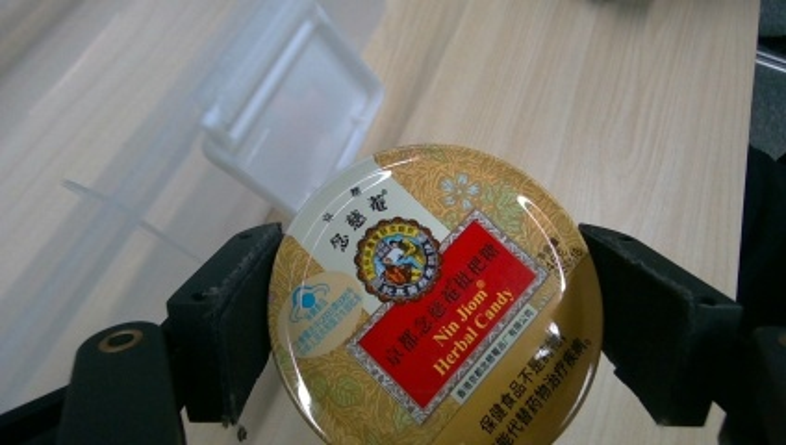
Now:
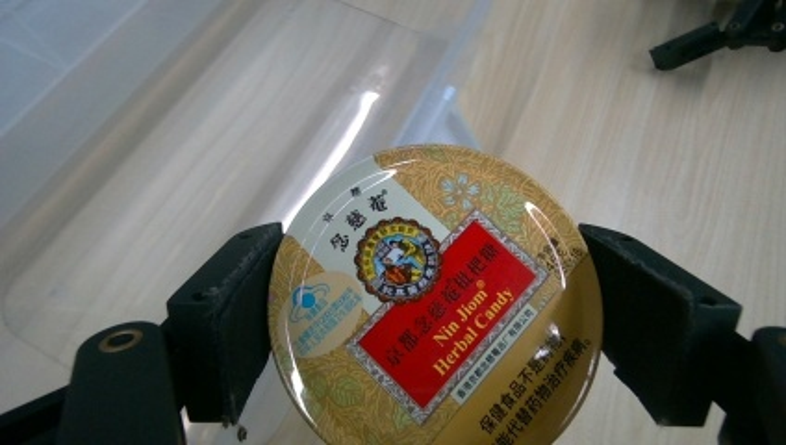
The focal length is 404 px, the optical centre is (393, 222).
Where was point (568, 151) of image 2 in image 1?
[497, 88]
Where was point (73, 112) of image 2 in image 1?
out of view
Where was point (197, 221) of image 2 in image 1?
[56, 187]
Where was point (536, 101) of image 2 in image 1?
[462, 35]
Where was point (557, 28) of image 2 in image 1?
out of view
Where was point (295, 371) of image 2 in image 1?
moved
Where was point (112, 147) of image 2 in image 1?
out of view
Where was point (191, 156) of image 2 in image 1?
[52, 113]
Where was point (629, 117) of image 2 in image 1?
[566, 50]
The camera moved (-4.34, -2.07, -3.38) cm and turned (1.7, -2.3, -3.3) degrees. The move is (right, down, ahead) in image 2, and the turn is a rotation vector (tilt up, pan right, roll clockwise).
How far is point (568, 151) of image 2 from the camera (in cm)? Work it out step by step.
Same point in image 1: (497, 88)
Lens distortion: small
With the camera's turn undone = (497, 88) rotated by (-1.7, 2.3, 3.3) degrees = (521, 106)
Parallax in x = 521 - 568 = -47 px
Pixels from centre = 521 - 393 = 128 px
Depth = (focal length * move right - pixels from centre * move ahead) / parallax = (404 * (-4.34) - 128 * (-3.38)) / (-47) = (-1753.36 - (-432.64)) / (-47) = -1320.72 / (-47) = 28.1 cm
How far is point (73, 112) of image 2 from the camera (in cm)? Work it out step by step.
Same point in image 1: out of view, so can't triangulate
Depth by eye: about 27.2 cm
